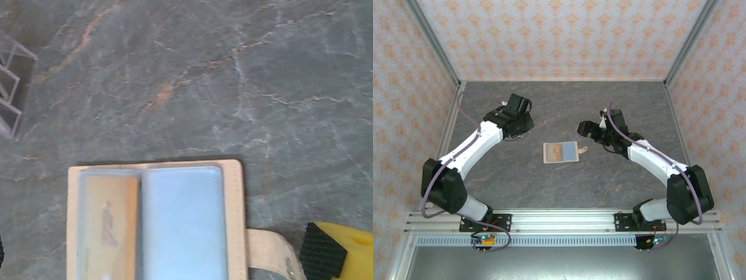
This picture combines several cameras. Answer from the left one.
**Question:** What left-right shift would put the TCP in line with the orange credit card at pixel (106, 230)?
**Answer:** left 33 millimetres

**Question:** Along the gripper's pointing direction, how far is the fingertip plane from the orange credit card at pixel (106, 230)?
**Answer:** 129 millimetres

